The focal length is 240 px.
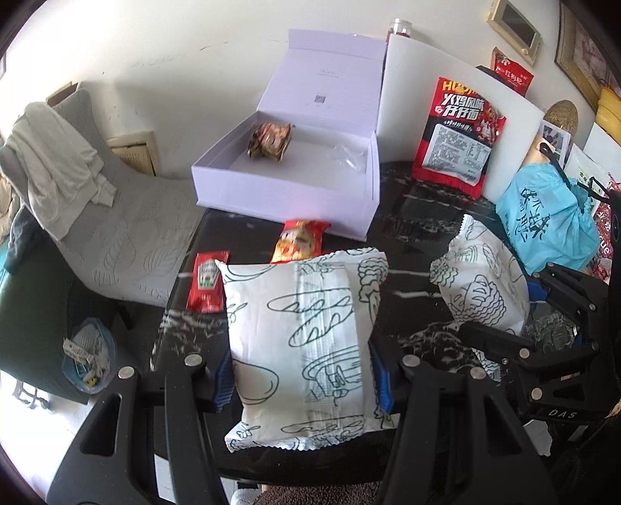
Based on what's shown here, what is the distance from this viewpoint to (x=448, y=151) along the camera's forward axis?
1.134 feet

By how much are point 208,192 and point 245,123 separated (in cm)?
16.4

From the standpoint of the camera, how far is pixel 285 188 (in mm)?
248

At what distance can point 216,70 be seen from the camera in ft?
1.710

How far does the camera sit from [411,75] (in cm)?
28.1

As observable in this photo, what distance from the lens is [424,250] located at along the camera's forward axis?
0.281 meters

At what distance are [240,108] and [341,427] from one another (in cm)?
77.4

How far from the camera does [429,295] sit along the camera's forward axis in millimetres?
239

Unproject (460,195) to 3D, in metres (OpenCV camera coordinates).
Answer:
(0.305, -0.104, 0.383)

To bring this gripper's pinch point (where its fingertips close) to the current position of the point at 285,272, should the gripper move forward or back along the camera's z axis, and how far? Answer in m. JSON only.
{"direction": "back", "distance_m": 0.040}

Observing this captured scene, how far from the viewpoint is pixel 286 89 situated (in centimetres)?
39.0

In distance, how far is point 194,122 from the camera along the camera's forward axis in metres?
0.655

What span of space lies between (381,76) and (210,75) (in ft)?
1.603

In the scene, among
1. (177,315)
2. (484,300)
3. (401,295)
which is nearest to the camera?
(484,300)

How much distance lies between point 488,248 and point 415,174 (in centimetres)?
32.2

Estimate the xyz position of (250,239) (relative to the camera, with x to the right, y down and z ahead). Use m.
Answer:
(-0.060, -0.011, 0.267)

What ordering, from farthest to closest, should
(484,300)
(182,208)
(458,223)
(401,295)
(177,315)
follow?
(182,208) > (458,223) > (401,295) > (177,315) > (484,300)

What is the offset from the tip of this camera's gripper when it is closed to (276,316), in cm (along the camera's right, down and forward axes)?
(-0.9, -1.1, -4.8)

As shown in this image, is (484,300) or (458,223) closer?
(484,300)

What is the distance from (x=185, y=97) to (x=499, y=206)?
894 mm

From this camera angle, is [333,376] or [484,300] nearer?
[333,376]

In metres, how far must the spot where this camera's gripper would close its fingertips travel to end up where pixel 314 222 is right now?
0.140

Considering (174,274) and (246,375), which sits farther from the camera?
(174,274)

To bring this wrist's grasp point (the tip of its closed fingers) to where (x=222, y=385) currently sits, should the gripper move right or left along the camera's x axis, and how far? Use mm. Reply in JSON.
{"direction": "left", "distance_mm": 28}

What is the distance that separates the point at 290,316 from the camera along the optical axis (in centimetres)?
8.2

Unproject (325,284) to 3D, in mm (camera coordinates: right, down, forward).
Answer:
(8, 13, 86)

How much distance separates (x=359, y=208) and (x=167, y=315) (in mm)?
225
